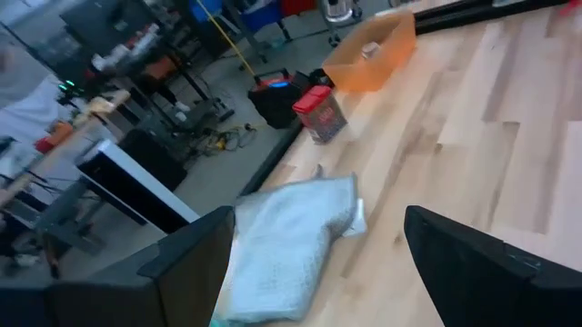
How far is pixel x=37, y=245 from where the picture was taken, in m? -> 3.075 m
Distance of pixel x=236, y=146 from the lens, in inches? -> 110.2 in
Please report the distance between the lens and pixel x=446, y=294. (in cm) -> 8.3 cm
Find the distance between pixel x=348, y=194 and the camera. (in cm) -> 41.6 cm
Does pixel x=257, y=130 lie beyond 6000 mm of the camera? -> nope
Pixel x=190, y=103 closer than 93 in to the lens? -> nope
